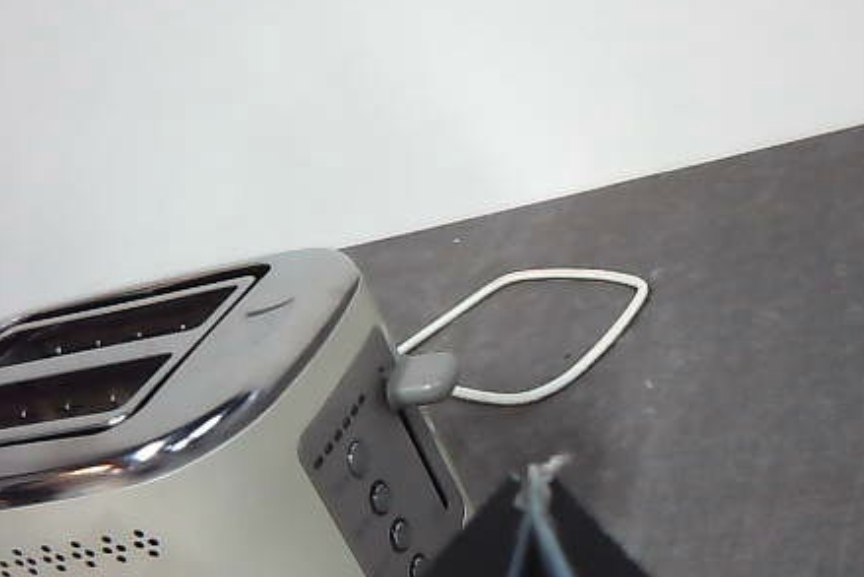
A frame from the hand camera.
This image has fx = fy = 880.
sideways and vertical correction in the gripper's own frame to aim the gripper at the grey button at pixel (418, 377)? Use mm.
53 mm left, then 82 mm down.

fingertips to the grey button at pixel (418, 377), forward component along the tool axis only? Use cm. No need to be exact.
Roughly 22 cm.

